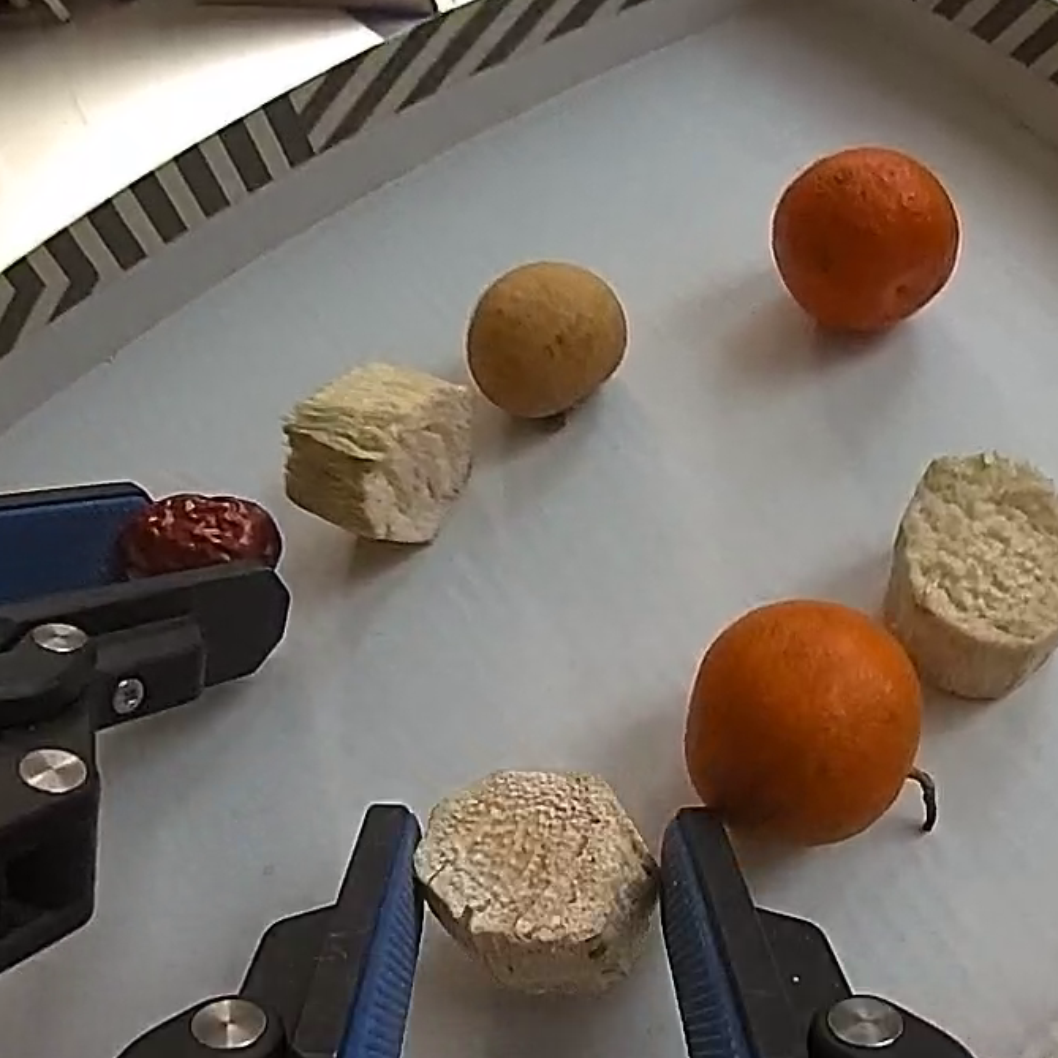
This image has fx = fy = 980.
If the pale cut chunk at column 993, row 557 drifted to the right in the image and the tan ball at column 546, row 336 didn't move, would the two get closer horizontally?
No.
If the robot grabbed at the view's centre and missed the pale cut chunk, on which side of the pale cut chunk did that attempt land, left or right?
Left.
Is it wrong to say that the orange at column 862, row 228 sits right of the tan ball from the camera's point of view?
No.
Suppose the image is mirrored top-to-bottom; is the tan ball then positioned lower in it than the pale cut chunk?
Yes.
Counting pixel columns from the left edge, does the orange at column 862, row 228 come after the middle column?
Yes.
Scanning this photo from top to bottom, which do you reach first, the tan ball or the pale cut chunk?
The tan ball.
